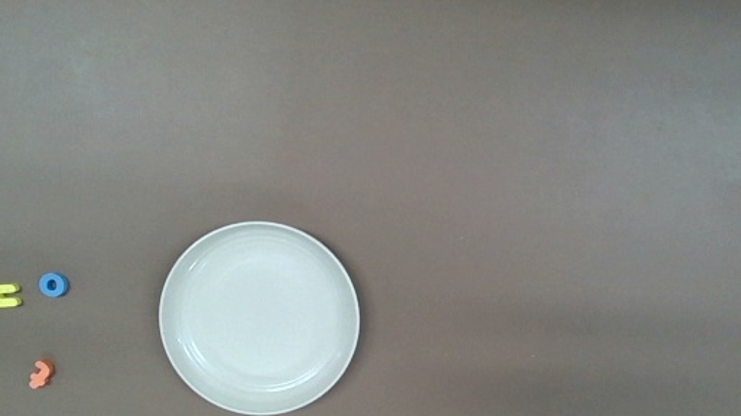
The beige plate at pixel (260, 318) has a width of 20.0 centimeters.
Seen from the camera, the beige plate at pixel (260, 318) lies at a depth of 57.4 centimeters.
